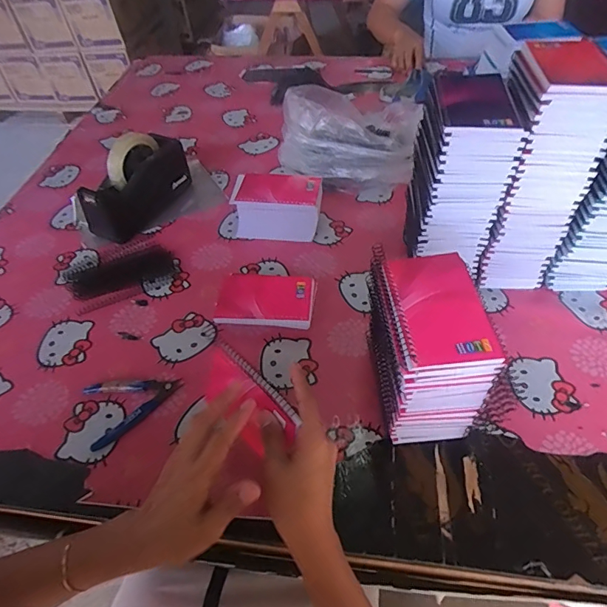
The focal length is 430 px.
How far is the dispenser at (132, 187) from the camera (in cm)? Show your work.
Endpoints: (173, 138), (97, 238)
True span ≈ 21.6 cm
Apparent span = √((173 - 97)² + (238 - 138)²) = 126 px
Depth = focal length × true span / apparent span = 430 × 21.6 / 126 = 73.7 cm
